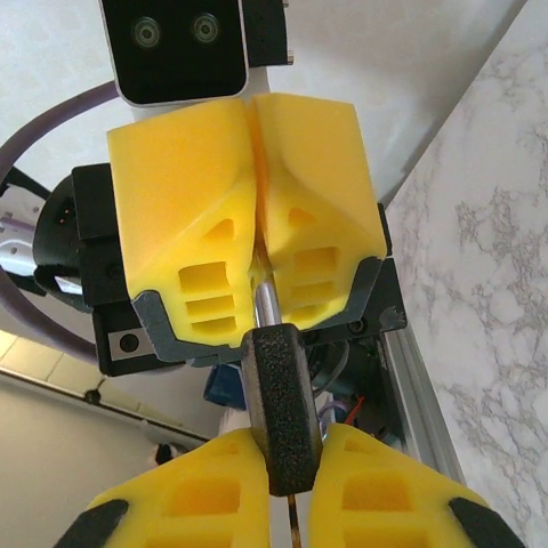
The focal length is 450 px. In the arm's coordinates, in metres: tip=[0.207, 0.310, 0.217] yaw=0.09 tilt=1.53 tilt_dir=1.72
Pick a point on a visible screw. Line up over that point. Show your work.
Visible screw: pixel (128, 340)
Spot straight below the gripper: right of the picture
Error right in the picture ≈ -0.034 m
Error up in the picture ≈ 0.051 m
Picture right, in the arm's axes = (cos(yaw), sin(yaw)) = (cos(0.09), sin(0.09)) = (0.996, 0.090)
Picture up, in the arm's axes = (-sin(yaw), cos(yaw)) = (-0.090, 0.996)
Move = error right × picture right + error up × picture up = -0.034 × (0.996, 0.090) + 0.051 × (-0.090, 0.996) = (-0.038, 0.048) m
New position = tip + move = (0.207, 0.310) + (-0.038, 0.048) = (0.169, 0.358) m
Length of the move = √((-0.038)² + 0.048²) = 0.061 m
Lined up to begin with (within 0.02 m)? 0.061 ≥ 0.02, so no
